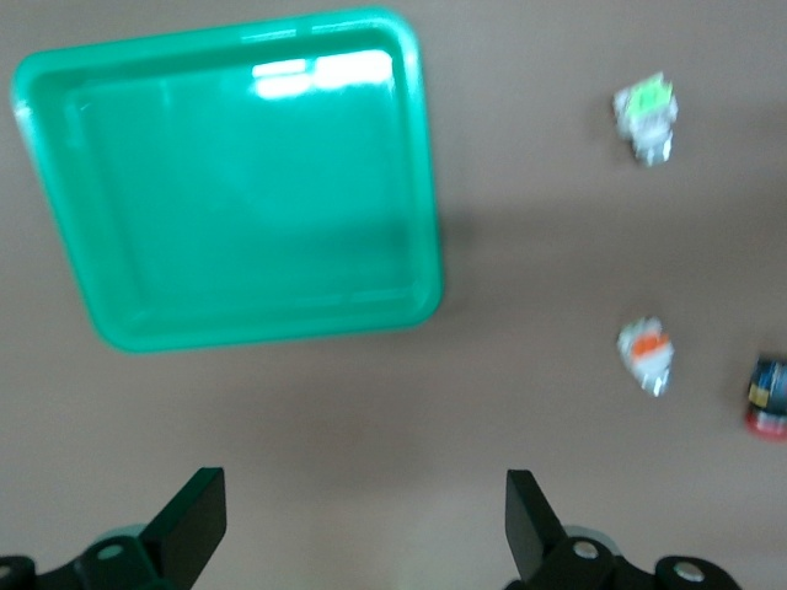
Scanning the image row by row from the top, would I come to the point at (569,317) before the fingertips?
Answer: Yes.
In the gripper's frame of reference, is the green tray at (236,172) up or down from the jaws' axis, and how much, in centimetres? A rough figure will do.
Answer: It's 15 centimetres up.
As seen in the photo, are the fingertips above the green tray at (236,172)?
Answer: No.
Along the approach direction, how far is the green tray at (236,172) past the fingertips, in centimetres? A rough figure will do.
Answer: Something like 27 centimetres.
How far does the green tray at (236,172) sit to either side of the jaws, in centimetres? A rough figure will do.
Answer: 13 centimetres to the left, approximately.
